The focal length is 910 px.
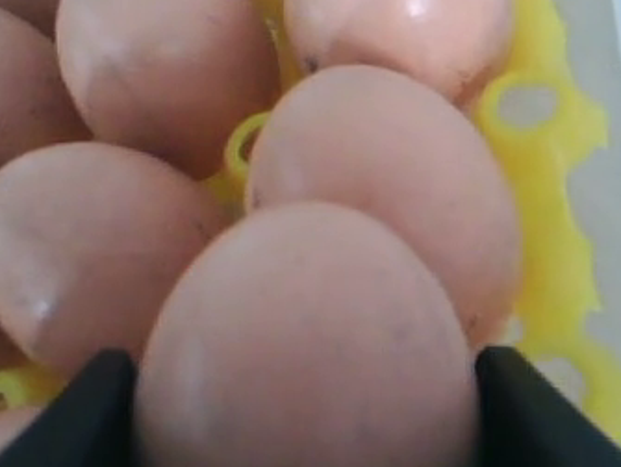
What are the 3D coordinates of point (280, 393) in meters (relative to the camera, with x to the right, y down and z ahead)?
(-0.003, 0.016, 0.095)

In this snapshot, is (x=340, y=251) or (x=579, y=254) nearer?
(x=340, y=251)

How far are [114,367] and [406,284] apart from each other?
37 millimetres

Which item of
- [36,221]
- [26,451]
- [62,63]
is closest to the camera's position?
[26,451]

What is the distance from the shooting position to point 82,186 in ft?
0.486

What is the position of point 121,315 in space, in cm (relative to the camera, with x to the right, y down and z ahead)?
(-2.9, 1.3, 14.3)

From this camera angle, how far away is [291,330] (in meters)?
0.097

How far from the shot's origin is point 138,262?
14.5 centimetres

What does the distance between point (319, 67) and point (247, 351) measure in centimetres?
7.7

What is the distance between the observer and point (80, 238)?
14.3cm

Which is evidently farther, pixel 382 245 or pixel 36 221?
pixel 36 221

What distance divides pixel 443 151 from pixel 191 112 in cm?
5.4

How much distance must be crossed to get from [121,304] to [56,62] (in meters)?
0.079

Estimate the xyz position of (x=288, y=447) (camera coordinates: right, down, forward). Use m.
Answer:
(-0.002, 0.021, 0.094)

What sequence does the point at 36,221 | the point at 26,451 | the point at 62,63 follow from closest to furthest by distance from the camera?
the point at 26,451, the point at 36,221, the point at 62,63

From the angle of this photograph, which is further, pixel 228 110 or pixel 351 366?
pixel 228 110

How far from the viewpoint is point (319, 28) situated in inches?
6.13

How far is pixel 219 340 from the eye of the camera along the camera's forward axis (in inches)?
3.87

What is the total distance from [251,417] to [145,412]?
0.015 m

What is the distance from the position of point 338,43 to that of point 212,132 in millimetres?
32

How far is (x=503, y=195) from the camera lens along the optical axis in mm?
141

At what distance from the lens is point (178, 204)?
15.4 centimetres

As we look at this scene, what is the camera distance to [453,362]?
10.4cm
